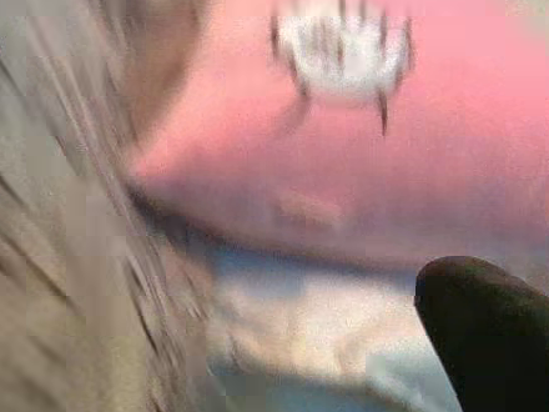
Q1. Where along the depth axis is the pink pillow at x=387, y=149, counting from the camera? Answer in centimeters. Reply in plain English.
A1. The camera is separated from the pink pillow at x=387, y=149 by 25 centimeters.

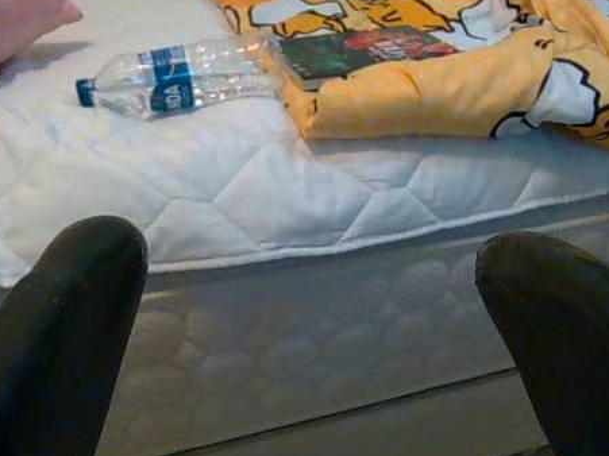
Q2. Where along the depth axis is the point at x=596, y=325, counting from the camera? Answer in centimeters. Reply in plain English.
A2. The camera is separated from the point at x=596, y=325 by 7 centimeters.

